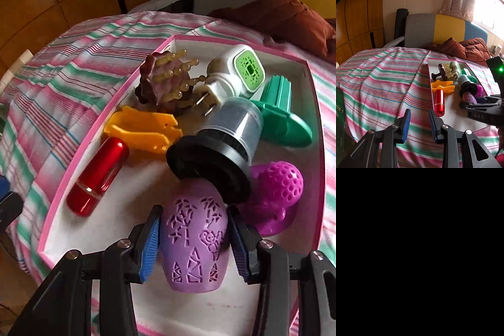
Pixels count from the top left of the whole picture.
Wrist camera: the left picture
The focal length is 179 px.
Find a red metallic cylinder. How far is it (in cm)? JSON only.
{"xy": [98, 177], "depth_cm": 12.4}
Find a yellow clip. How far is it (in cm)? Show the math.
Pixel: (143, 130)
Edges: (139, 150), (146, 111)
Span in pixels = √((146 - 139)² + (150 - 111)²) = 40 px
Actual span ≈ 3.2 cm
Distance = focal length · actual span / span in pixels = 179 · 3.2 / 40 = 14.3 cm
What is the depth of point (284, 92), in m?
0.135
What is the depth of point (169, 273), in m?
0.084
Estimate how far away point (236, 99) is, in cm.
12.4
